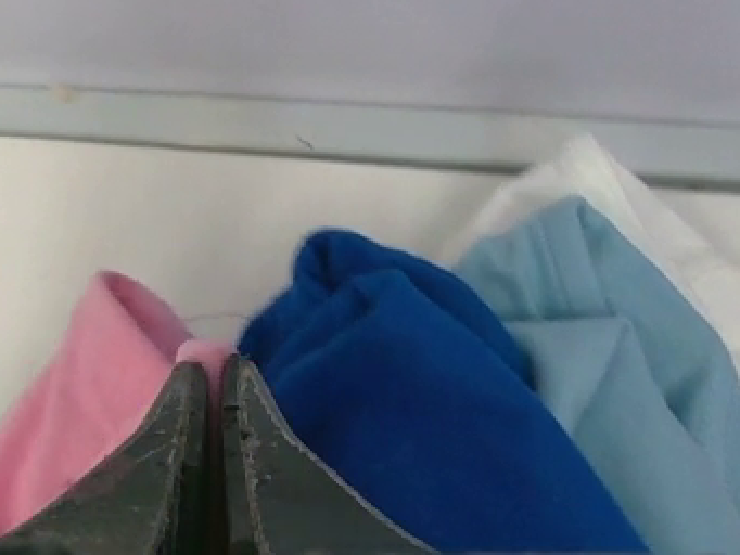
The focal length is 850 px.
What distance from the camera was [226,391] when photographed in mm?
125

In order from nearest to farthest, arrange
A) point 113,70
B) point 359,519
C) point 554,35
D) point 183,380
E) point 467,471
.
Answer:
point 359,519 → point 183,380 → point 467,471 → point 554,35 → point 113,70

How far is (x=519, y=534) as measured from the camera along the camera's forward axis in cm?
17.7

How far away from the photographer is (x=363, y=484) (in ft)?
0.586

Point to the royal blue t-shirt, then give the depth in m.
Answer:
[426,402], 0.182 m

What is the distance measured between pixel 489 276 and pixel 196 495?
0.157 metres

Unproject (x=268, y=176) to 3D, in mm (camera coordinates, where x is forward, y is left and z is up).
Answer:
(302, 37, 36)

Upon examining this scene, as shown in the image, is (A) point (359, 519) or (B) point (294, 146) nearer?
(A) point (359, 519)

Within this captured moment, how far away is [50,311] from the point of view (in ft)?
0.941

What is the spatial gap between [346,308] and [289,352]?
1.6cm

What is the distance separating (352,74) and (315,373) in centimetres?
15.0

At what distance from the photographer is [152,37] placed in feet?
0.920

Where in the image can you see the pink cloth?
[57,423]

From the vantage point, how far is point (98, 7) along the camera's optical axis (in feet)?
0.861

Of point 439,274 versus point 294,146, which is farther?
point 294,146

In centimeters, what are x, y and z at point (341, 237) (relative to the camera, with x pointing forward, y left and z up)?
(21.3, 0.7, 1.0)

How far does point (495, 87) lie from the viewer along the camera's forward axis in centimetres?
30.4

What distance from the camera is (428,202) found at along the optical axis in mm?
301

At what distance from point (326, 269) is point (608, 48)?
12.5cm
